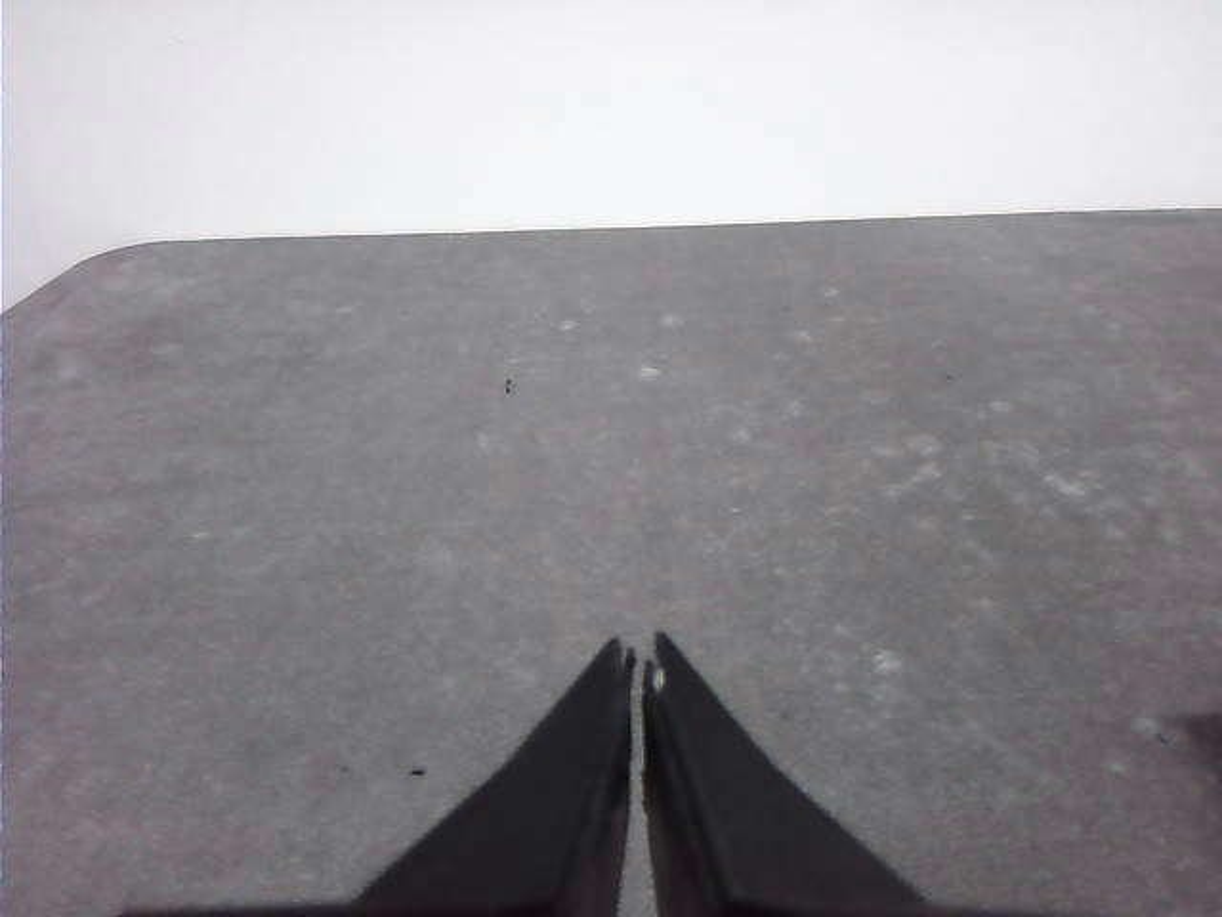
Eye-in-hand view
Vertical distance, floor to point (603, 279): 0 mm.
